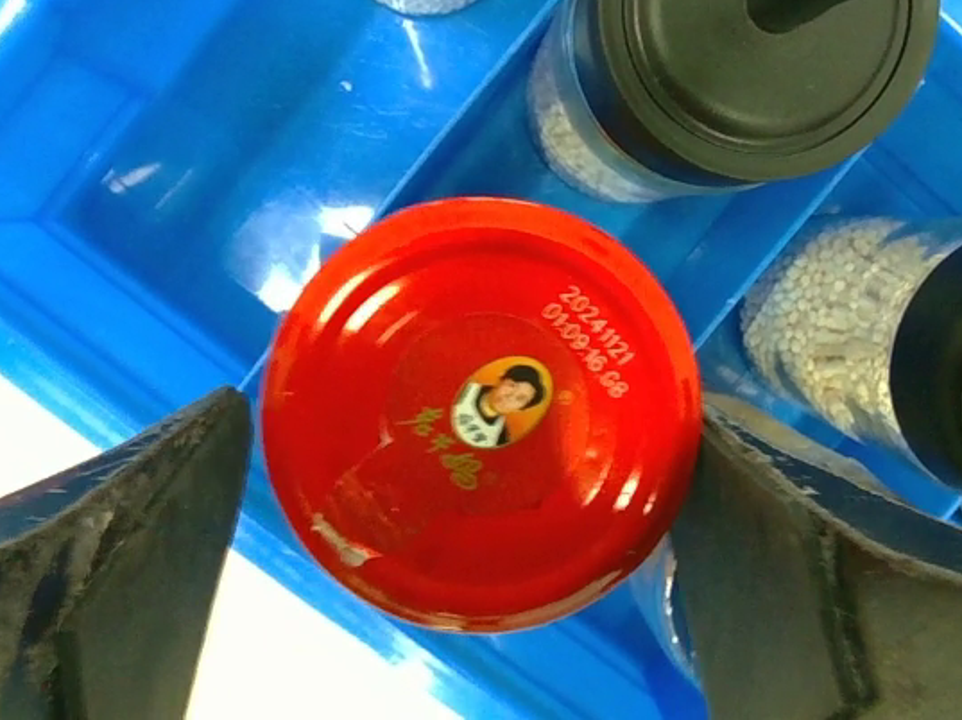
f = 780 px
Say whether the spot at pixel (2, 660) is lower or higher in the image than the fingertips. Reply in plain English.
In the image, the spot at pixel (2, 660) appears lower than the fingertips.
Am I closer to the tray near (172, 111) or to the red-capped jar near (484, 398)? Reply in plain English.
Comparing the tray near (172, 111) with the red-capped jar near (484, 398), the fingertips are nearer to the red-capped jar.
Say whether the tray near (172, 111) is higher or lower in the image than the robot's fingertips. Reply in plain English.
In the image, the tray near (172, 111) appears higher than the robot's fingertips.
